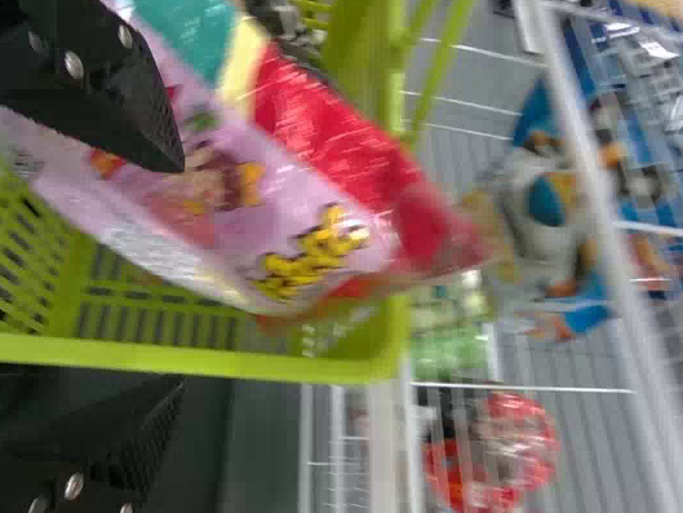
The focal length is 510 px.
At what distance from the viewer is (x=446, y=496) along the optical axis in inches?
22.19

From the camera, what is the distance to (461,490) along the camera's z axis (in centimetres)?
55.4

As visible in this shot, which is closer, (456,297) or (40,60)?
(40,60)

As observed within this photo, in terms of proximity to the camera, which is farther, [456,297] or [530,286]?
[456,297]

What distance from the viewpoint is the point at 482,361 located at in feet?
2.372

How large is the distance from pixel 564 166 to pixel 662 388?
11.43 inches

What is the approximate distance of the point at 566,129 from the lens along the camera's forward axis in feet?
0.835

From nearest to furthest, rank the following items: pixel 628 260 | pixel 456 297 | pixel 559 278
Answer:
pixel 628 260
pixel 559 278
pixel 456 297

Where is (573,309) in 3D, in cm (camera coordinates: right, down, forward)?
(20.4, 4.7, 43.3)

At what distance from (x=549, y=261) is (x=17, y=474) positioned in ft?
1.344

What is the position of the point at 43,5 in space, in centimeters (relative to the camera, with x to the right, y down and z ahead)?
(-5.9, -5.0, 10.5)

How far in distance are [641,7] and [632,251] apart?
8.09 inches

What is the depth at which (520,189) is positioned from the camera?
0.464 metres

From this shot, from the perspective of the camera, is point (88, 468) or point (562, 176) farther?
point (562, 176)

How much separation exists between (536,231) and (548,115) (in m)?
0.112

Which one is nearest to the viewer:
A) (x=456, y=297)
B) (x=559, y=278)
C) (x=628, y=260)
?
(x=628, y=260)

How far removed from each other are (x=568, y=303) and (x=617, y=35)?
0.737 ft

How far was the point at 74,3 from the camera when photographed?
113 millimetres

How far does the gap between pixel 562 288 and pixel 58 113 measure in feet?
1.296

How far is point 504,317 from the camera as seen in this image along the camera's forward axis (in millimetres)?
487

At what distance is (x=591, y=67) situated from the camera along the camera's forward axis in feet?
1.382

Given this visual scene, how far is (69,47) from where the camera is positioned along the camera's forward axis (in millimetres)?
113

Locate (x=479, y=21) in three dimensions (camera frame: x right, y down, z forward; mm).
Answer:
(533, -908, 1947)
